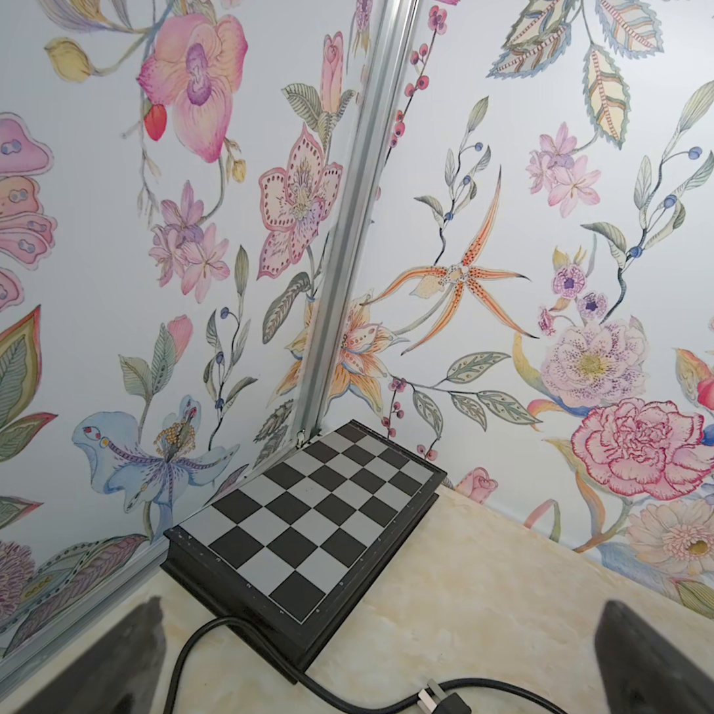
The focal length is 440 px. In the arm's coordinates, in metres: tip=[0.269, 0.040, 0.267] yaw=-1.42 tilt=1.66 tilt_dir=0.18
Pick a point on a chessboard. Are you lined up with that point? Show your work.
Chessboard: pixel (312, 527)
Going straight down, the gripper lands: below the picture
Gap right in the picture ~ -0.009 m
Gap up in the picture ~ 0.284 m
Picture right, in the arm's axes = (cos(yaw), sin(yaw)) = (cos(-1.42), sin(-1.42)) = (0.150, -0.989)
Picture up, in the arm's axes = (-sin(yaw), cos(yaw)) = (0.989, 0.150)
Move = gap right * picture right + gap up * picture up = -0.009 * (0.150, -0.989) + 0.284 * (0.989, 0.150) = (0.280, 0.052) m
New position = tip + move = (0.269, 0.040) + (0.280, 0.052) = (0.549, 0.092) m
Length of the move = sqrt(0.280**2 + 0.052**2) = 0.285 m
Lined up (within 0.02 m)? 0.285 >= 0.02, so no
